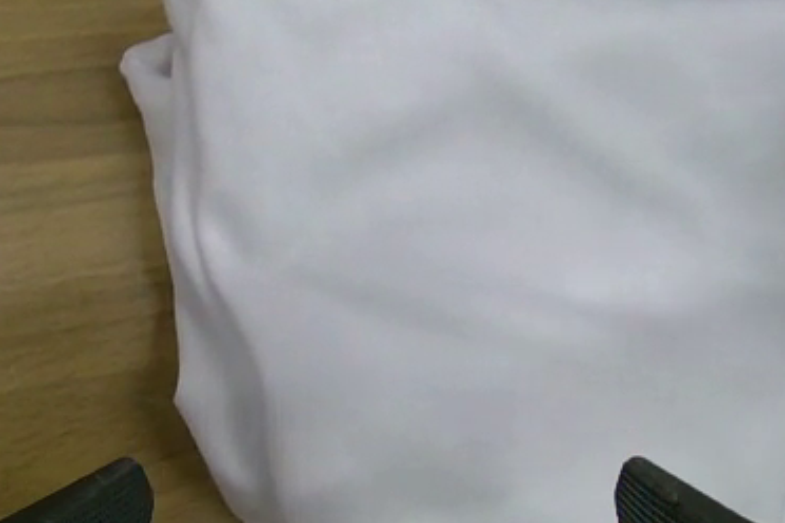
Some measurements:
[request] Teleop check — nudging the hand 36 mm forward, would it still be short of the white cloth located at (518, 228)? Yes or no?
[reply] yes
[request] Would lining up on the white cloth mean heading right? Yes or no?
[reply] yes
